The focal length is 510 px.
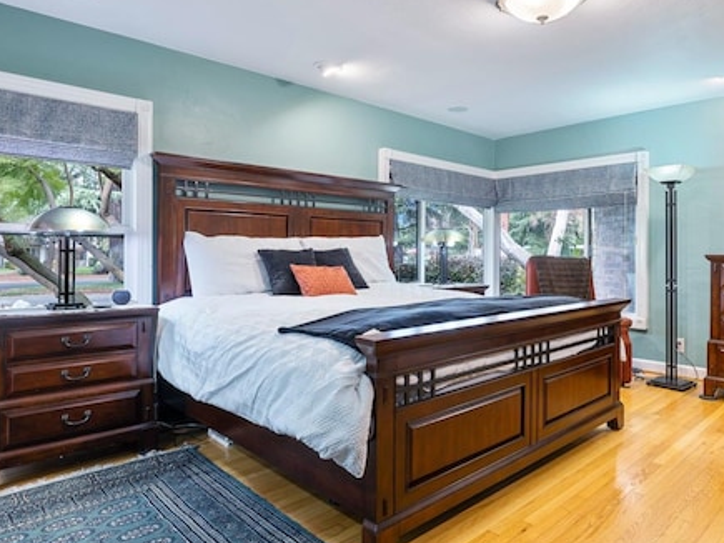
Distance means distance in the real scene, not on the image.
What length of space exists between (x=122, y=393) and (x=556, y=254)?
14.4ft

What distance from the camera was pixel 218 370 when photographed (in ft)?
7.97

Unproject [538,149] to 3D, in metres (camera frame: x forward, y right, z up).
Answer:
(5.38, 1.94, 1.34)

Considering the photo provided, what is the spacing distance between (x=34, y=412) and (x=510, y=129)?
4709 millimetres

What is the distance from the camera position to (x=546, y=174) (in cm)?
519

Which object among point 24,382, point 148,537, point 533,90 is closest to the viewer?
point 148,537

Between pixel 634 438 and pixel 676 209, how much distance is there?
2374 millimetres

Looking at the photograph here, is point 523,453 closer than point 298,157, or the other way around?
point 523,453

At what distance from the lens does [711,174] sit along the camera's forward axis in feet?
13.4

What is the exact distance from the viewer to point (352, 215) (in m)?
4.39

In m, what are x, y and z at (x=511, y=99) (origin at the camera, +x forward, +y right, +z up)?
(4.31, 1.32, 1.51)

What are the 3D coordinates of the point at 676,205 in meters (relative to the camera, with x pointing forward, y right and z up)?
(4.25, 2.81, 0.59)

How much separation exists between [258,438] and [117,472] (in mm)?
873

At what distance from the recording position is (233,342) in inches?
93.2

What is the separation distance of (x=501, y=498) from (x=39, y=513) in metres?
1.95

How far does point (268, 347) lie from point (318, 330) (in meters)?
0.28

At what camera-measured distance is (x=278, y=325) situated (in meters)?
2.31

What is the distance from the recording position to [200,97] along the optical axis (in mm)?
3704

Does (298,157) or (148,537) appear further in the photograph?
(298,157)

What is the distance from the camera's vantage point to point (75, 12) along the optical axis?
3076mm

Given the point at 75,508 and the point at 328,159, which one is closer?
the point at 75,508

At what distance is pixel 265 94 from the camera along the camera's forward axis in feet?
13.2

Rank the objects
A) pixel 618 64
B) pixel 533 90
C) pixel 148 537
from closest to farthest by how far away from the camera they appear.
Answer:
pixel 148 537, pixel 618 64, pixel 533 90
